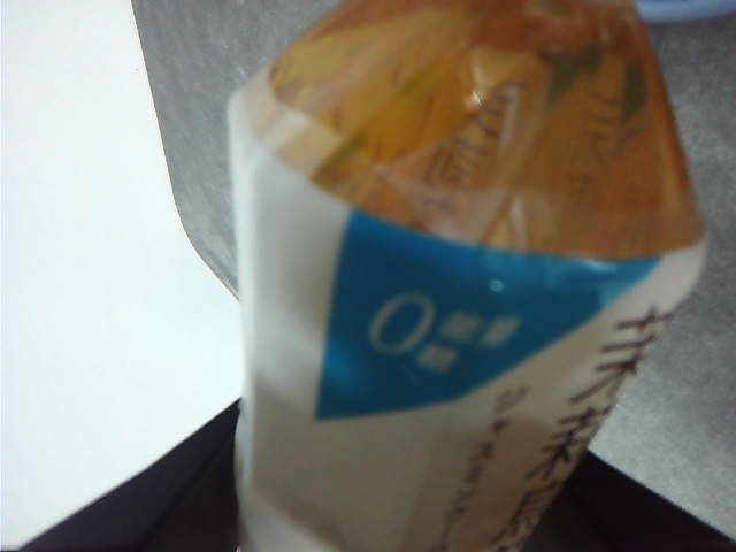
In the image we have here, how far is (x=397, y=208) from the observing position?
0.672 feet

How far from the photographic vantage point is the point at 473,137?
221mm

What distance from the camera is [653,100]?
204mm

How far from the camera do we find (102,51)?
1.800 ft

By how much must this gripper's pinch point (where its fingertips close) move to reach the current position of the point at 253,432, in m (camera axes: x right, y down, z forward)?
(-0.026, 0.002, -0.019)

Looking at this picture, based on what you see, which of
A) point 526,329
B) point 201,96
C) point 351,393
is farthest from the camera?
point 201,96

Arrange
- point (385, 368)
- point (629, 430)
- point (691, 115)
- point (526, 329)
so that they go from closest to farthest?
point (385, 368) → point (526, 329) → point (691, 115) → point (629, 430)

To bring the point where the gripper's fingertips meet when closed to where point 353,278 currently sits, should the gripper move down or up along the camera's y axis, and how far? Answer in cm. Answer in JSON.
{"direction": "up", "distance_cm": 2.9}

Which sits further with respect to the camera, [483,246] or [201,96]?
[201,96]

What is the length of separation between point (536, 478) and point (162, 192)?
711mm

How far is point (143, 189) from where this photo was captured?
0.685 metres

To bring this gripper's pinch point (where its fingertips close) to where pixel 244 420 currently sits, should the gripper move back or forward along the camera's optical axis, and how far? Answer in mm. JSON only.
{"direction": "back", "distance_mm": 19}

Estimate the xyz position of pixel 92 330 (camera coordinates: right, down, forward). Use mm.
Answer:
(-389, 74, 719)

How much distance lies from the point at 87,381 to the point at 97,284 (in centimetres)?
13.4

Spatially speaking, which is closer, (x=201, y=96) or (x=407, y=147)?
(x=407, y=147)

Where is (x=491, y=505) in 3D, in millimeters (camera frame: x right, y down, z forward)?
(16, 31, 71)

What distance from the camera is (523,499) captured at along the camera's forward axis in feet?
0.279

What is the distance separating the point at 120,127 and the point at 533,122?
54.8cm

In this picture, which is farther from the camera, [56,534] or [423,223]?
[423,223]

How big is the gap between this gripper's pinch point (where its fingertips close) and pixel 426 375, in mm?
24

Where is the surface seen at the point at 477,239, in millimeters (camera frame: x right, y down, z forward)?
(41, -15, 213)

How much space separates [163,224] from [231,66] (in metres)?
0.355

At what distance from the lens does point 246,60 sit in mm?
424

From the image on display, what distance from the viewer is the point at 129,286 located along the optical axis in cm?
74.3

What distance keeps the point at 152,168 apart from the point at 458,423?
27.51 inches

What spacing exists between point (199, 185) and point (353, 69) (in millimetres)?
462

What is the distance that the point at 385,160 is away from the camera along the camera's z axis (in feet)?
0.728
